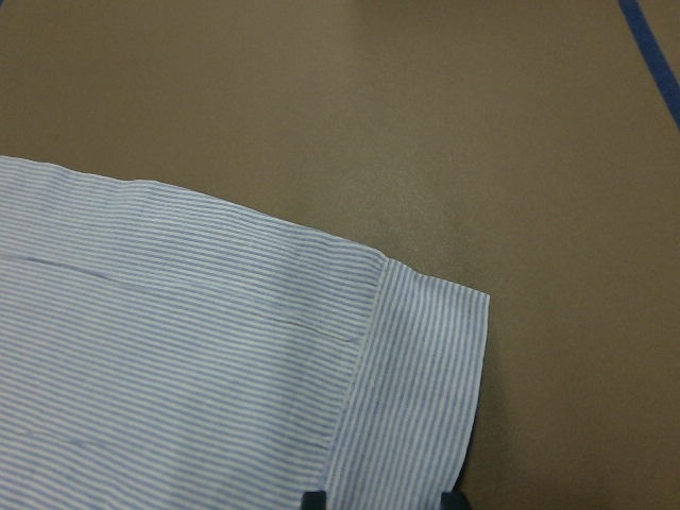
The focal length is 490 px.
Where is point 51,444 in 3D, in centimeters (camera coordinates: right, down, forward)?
(-11.0, 7.2, 18.5)

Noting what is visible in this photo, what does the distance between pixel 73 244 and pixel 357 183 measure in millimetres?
136

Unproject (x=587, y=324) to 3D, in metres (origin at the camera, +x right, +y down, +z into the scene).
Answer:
(0.093, 0.027, 0.185)

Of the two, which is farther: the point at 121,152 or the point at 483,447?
the point at 121,152

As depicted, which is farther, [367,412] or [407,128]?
[407,128]

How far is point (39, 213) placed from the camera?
243mm

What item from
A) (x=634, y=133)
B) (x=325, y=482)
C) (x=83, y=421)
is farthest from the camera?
(x=634, y=133)

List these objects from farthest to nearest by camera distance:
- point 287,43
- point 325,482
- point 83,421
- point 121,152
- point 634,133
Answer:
point 287,43
point 121,152
point 634,133
point 83,421
point 325,482

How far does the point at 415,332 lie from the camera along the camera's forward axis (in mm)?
189

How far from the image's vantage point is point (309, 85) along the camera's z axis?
10.40 inches

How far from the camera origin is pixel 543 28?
10.44 inches

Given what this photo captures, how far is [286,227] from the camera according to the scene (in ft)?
0.728

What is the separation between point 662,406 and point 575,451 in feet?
0.115

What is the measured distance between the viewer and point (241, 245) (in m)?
0.220

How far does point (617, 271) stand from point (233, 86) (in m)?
0.210

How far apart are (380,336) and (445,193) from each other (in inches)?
2.89

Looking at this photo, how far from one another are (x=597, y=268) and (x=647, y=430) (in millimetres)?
62

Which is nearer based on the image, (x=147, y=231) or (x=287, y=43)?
(x=147, y=231)

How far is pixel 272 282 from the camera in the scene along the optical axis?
20.9 cm

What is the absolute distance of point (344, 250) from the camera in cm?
21.3

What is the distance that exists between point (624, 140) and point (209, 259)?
0.195 m

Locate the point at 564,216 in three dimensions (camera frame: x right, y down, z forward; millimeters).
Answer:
(95, -16, 209)

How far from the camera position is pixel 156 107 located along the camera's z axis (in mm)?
269
